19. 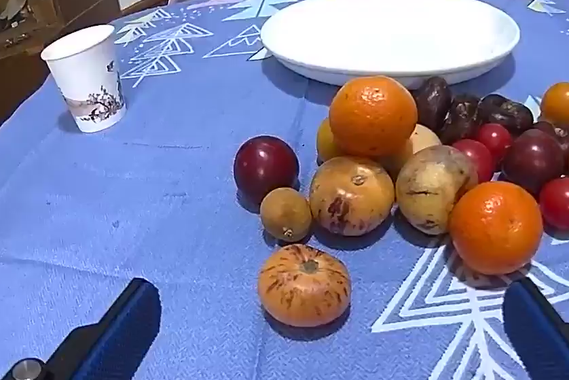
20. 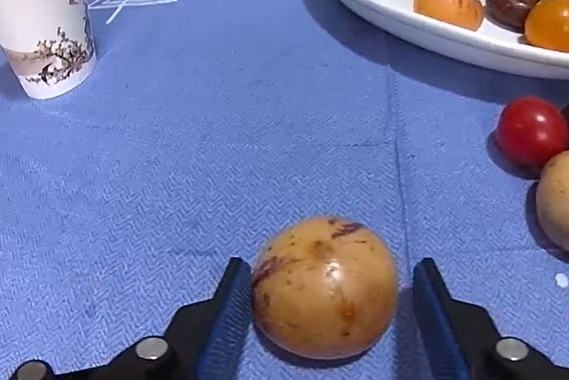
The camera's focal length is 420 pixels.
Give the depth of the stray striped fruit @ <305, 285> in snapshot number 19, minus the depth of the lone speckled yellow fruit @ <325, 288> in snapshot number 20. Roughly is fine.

69 millimeters

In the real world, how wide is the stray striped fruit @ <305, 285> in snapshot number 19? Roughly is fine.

40 millimeters

